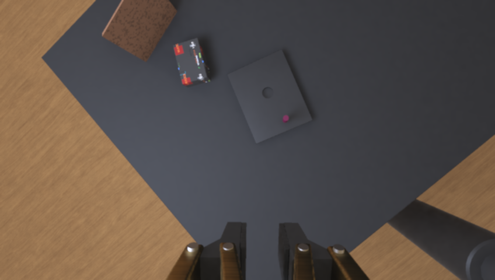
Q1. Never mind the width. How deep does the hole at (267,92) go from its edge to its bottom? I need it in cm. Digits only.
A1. 0.5

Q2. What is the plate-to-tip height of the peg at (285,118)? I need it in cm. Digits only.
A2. 4.4

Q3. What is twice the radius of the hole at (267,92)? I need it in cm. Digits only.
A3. 1.8

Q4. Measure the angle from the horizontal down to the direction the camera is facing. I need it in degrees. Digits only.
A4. 83

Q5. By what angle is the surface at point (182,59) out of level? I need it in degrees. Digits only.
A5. 0

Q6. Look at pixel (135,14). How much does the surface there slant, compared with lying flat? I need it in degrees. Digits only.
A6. 90

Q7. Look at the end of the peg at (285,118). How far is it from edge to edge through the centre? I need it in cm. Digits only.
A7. 0.8

